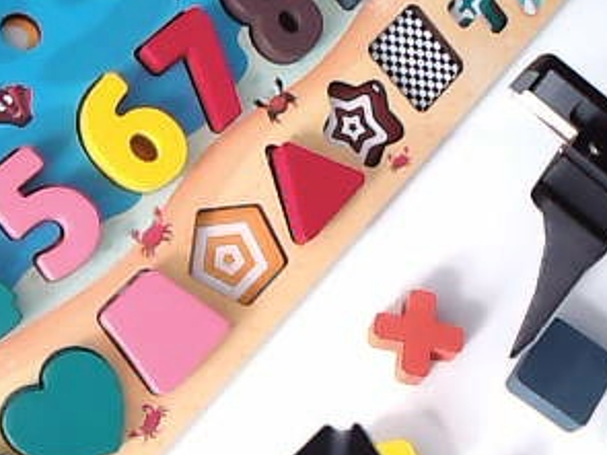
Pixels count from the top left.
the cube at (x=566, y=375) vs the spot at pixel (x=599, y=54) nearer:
the cube at (x=566, y=375)
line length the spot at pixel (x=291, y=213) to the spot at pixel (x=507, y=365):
4in
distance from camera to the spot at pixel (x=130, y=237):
12in
